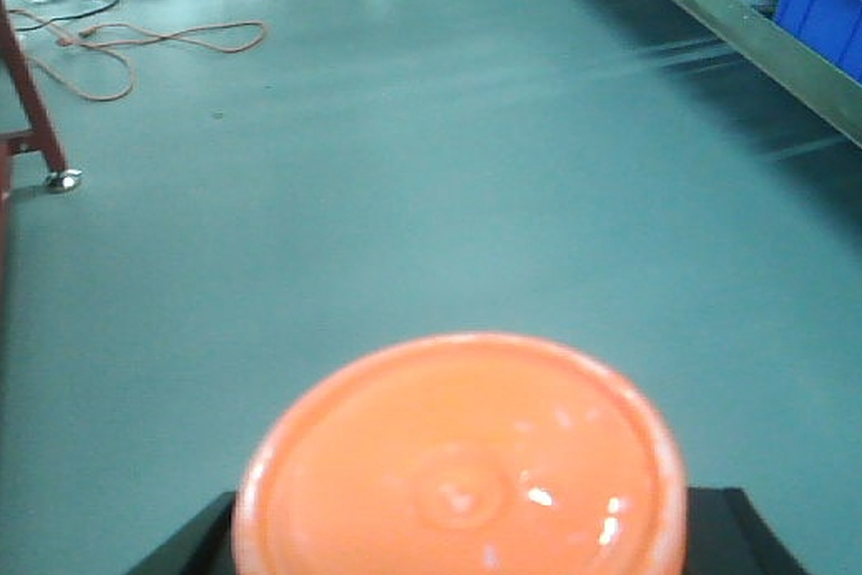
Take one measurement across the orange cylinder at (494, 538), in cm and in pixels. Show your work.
Actual span ≈ 5.2 cm
Endpoints: (233, 538), (686, 538)
Apparent span = 686 - 233 = 453 px
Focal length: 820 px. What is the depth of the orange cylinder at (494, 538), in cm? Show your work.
Depth = focal length * actual span / apparent span = 820 * 5.2 / 453 = 9.4 cm
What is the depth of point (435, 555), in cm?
9.4
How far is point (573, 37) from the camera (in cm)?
251.6
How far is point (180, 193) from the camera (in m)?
1.915
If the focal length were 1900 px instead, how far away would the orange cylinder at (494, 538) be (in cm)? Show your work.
Depth = focal length * actual span / apparent span = 1900 * 5.2 / 453 = 21.8 cm
